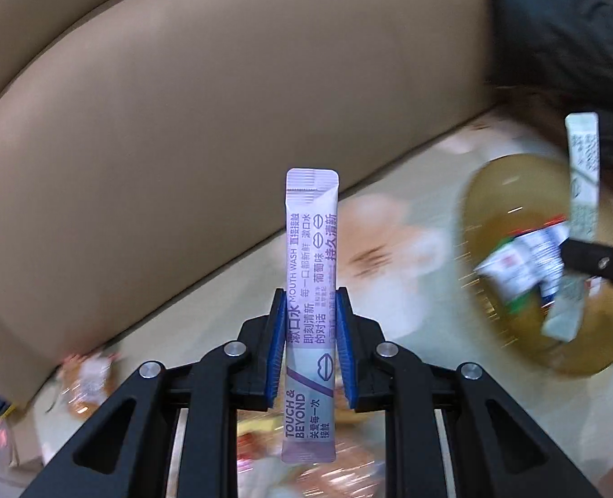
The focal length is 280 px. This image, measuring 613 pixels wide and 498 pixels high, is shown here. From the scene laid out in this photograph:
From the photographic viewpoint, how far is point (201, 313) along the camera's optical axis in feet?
1.068

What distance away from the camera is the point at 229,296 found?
1.086 ft

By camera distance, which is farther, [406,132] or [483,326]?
[406,132]

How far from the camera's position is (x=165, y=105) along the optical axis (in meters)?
0.204

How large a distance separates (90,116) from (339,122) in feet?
0.874

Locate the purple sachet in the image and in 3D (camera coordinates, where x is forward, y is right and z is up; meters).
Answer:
(310, 301), at (0.117, 0.002, -0.022)

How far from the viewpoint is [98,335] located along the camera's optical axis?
32.6 centimetres

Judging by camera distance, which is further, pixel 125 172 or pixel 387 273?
pixel 387 273

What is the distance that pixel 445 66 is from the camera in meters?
0.292

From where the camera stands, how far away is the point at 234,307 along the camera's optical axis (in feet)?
1.057

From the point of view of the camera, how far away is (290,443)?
102 millimetres

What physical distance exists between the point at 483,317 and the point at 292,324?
23.9 centimetres

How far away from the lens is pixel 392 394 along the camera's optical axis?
2.64 inches

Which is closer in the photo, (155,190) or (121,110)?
(121,110)

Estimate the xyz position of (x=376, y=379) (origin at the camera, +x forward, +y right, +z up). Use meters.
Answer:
(0.073, 0.020, -0.038)

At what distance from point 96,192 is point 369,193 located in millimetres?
337

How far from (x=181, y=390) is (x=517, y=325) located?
0.993ft

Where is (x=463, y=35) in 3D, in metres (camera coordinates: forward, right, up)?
(0.264, 0.228, 0.304)
